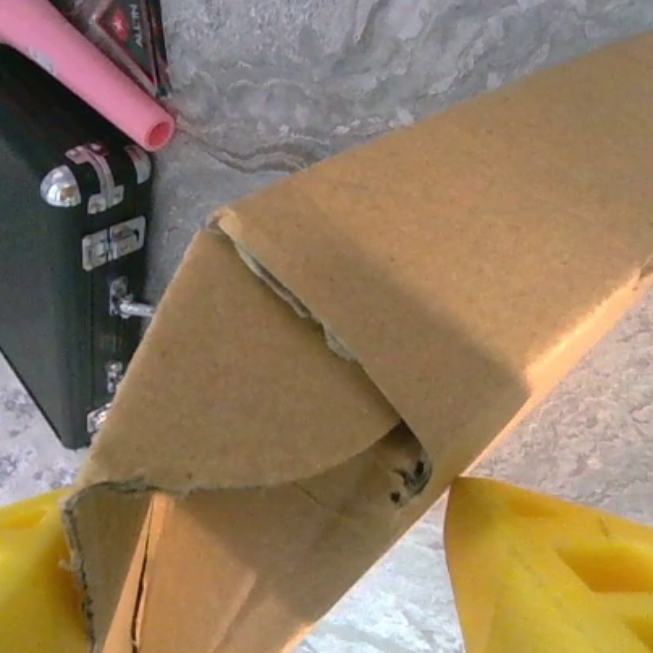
The axial distance from the jaws to the microphone seen at (x=0, y=0) is 0.315 meters.
With respect to the fingers, the microphone seen at (x=0, y=0) is located on the left.
Measured sideways from the fingers, the position of the cardboard seen at (x=367, y=319) is 0.010 meters right.
In end-effector coordinates, the vertical delta from the gripper's pointing axis to the cardboard seen at (x=367, y=319) is 0.036 meters up.
The up/down offset of the microphone seen at (x=0, y=0) from the tool axis, in the gripper's frame, is 0.062 meters up.
